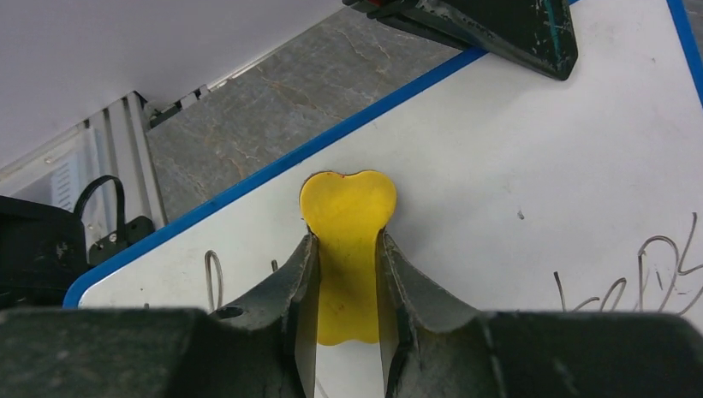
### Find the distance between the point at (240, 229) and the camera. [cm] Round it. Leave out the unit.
16

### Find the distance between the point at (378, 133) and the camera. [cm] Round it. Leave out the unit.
16

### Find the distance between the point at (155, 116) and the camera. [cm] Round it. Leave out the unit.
49

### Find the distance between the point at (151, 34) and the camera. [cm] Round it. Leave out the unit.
45

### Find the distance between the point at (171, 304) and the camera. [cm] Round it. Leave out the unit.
16

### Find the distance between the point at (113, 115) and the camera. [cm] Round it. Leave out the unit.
48

